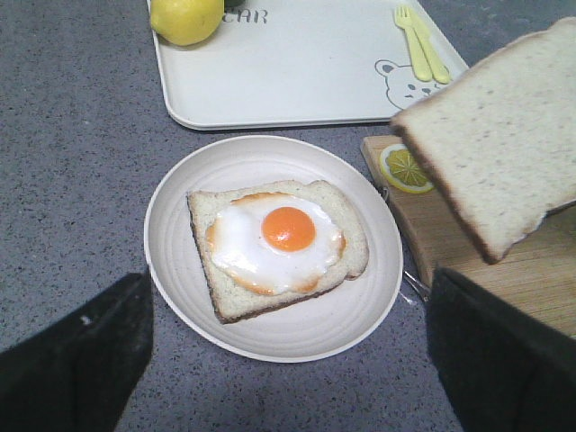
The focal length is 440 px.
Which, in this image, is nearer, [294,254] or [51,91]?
[294,254]

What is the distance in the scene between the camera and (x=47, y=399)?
68 mm

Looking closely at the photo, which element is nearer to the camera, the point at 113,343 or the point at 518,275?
the point at 113,343

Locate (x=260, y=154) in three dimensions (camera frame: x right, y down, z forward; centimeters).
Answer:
(-2.5, -3.8, 39.8)

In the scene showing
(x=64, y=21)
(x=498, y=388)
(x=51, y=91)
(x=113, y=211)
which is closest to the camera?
(x=498, y=388)

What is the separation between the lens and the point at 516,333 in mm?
75

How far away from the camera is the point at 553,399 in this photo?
67 millimetres

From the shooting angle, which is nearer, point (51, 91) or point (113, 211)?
point (113, 211)

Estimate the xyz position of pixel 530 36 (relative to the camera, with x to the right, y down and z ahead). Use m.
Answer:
(0.141, -0.093, 0.259)

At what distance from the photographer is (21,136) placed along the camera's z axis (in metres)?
0.371

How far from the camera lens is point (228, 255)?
1.037ft

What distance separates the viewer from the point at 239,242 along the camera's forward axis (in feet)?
1.058

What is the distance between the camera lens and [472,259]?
1.229 ft

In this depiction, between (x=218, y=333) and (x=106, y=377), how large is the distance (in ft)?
0.719

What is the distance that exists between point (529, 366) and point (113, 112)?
404 millimetres

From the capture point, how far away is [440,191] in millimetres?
252

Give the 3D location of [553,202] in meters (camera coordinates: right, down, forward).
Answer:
(0.144, 0.004, 0.243)

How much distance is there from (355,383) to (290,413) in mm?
51

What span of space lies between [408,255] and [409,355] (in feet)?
0.280

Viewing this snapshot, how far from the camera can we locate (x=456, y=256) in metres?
0.373

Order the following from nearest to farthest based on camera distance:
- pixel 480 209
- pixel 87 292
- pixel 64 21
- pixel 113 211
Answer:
pixel 480 209 < pixel 87 292 < pixel 113 211 < pixel 64 21

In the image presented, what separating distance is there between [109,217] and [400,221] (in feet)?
0.795

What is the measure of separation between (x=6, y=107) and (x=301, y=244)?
0.930ft
